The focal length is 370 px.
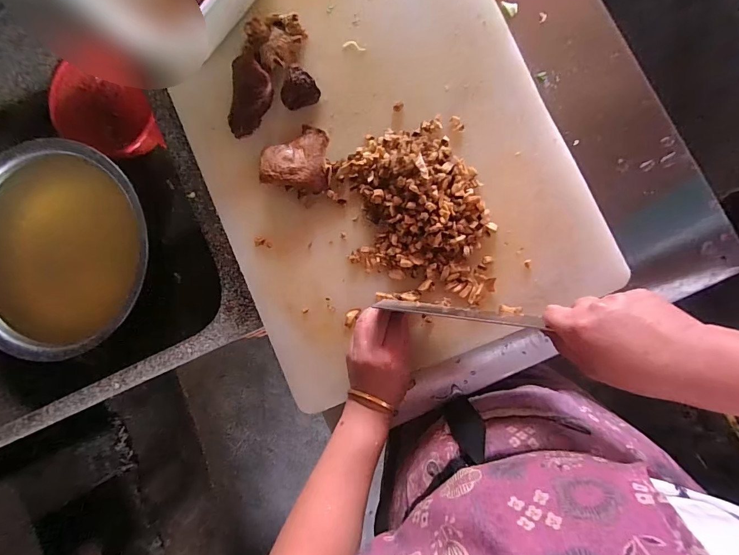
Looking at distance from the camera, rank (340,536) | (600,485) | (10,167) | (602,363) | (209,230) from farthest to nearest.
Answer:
1. (10,167)
2. (209,230)
3. (340,536)
4. (602,363)
5. (600,485)

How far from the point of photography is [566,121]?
0.44 metres

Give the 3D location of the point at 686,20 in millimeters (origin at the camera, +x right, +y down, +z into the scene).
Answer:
(1075, -871, 1305)

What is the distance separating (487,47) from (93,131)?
68.7cm

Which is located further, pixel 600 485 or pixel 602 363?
pixel 602 363

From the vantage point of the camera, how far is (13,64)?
0.60 metres

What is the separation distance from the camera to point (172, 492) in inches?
43.61

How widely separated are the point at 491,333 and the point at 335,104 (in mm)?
324

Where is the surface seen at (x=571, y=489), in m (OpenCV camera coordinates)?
(0.117, 0.122, 0.218)

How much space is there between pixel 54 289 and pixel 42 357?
0.594ft

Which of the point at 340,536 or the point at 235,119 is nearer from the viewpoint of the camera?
the point at 340,536

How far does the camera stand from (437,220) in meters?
0.41

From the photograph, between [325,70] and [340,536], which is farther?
[325,70]

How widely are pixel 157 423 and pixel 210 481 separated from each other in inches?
11.52

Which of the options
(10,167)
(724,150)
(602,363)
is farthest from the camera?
(724,150)

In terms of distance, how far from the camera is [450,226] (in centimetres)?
41.1

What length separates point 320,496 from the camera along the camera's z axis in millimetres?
339

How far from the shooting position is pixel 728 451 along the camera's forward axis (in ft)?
3.76

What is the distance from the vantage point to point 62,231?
2.284 ft

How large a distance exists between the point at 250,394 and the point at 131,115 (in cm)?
95.3

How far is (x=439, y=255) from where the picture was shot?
0.42m

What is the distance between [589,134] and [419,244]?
0.776 feet

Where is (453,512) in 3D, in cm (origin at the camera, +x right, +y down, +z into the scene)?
(5.3, 14.8, 23.7)
